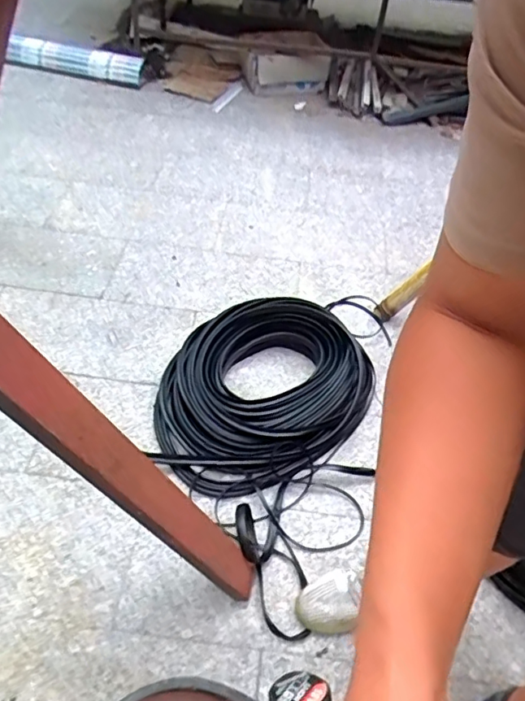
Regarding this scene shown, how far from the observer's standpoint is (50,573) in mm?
1156

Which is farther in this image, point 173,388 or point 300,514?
point 173,388

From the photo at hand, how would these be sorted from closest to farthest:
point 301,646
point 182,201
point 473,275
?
point 473,275, point 301,646, point 182,201

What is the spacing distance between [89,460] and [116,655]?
1.701 feet

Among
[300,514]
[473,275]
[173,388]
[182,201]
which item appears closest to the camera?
[473,275]

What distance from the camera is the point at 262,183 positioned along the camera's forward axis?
238.7 centimetres

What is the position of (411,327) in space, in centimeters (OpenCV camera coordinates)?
(10.7, -1.7, 39.0)

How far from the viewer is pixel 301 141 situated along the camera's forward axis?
272.9cm

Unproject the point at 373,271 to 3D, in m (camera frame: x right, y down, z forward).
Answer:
(0.396, -0.283, 1.933)

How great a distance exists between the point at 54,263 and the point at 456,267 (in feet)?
6.25

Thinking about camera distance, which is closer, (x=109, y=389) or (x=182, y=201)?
(x=109, y=389)

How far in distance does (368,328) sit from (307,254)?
0.43m

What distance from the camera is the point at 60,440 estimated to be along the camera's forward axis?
0.75 metres

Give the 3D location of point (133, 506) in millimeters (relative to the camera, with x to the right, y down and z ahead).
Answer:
(-208, 251, 874)

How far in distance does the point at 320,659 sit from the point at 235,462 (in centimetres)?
45.8

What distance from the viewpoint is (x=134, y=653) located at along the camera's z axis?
1.06 meters

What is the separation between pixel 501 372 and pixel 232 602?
0.94m

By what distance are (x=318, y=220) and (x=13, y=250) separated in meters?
1.24

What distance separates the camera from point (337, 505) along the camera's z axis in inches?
50.93

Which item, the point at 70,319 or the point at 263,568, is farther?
the point at 70,319

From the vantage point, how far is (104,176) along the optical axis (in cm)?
261.7

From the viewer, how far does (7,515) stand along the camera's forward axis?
1.25 meters

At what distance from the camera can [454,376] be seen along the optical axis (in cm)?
36.3
